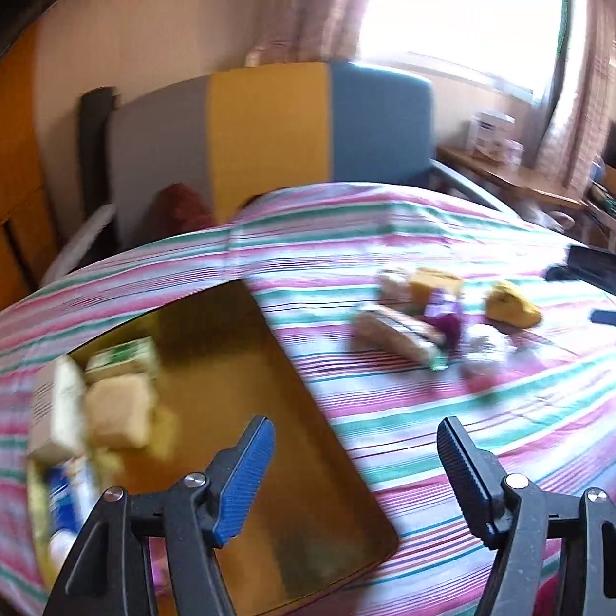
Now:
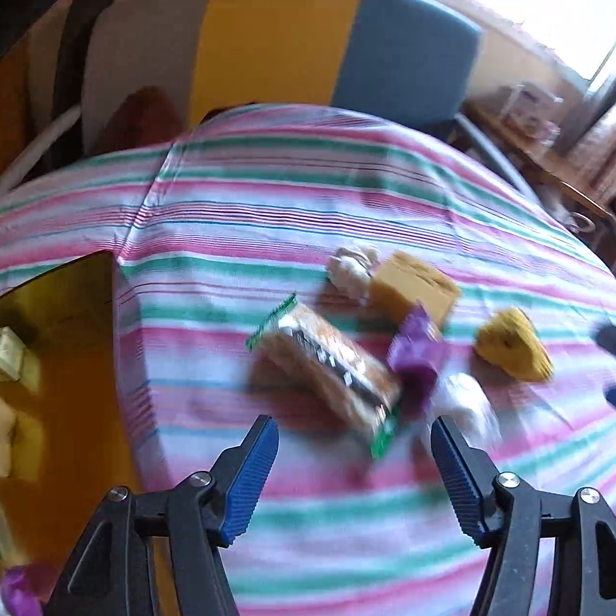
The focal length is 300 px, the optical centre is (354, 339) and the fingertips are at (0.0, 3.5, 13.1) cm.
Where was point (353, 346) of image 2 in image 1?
[408, 316]
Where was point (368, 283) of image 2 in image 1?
[405, 285]
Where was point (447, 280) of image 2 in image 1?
[455, 276]
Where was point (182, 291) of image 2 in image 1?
[286, 309]
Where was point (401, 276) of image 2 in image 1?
[424, 277]
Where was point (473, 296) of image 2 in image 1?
[475, 285]
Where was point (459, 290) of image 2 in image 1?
[464, 281]
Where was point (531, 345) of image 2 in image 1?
[519, 296]
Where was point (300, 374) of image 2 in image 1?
[381, 336]
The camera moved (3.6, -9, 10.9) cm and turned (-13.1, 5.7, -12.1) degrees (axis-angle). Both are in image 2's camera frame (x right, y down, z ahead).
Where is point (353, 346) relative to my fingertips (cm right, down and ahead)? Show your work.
Same point in image 1: (408, 316)
Lens distortion: small
Without the rotation = (408, 316) rotated by (13.1, -5.7, 12.1) degrees = (390, 255)
Shift in y = 255 - 346 = -91 px
Pixels from centre = 255 - 339 = -84 px
Depth = (focal length · move down - pixels from centre · move ahead) / shift = (300 · (-9) - (-84) · 10.9) / (-91) = (-2700 - (-915.6)) / (-91) = -1784.4 / (-91) = 19.6 cm
Right of the camera = (x - centre x) · depth / focal length = (353 - 354) · 19.6 / 300 = -0.1 cm
Down from the camera = (y - centre y) · depth / focal length = (346 - 339) · 19.6 / 300 = 0.5 cm
From the fingertips = (right, down, depth) - fingertips = (-0.1, 0.5, 19.6) - (0.0, 3.5, 13.1) = (-0.1, -3.0, 6.5) cm
If I closed now, would that point be between the fingertips? no
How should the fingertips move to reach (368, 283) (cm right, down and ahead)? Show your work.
Same point in image 1: (405, 285)
Lens distortion: small
Without the rotation = (405, 285) rotated by (13.1, -5.7, 12.1) degrees = (395, 221)
Shift in y = 221 - 283 = -62 px
Pixels from centre = 221 - 339 = -118 px
Depth = (focal length · move down - pixels from centre · move ahead) / shift = (300 · (-9) - (-118) · 10.9) / (-62) = (-2700 - (-1286.2)) / (-62) = -1413.8 / (-62) = 22.8 cm
Right of the camera = (x - centre x) · depth / focal length = (368 - 354) · 22.8 / 300 = 1.1 cm
Down from the camera = (y - centre y) · depth / focal length = (283 - 339) · 22.8 / 300 = -4.3 cm
From the fingertips = (right, down, depth) - fingertips = (1.1, -4.3, 22.8) - (0.0, 3.5, 13.1) = (1.1, -7.8, 9.7) cm
If I closed now, would that point be between the fingertips? no
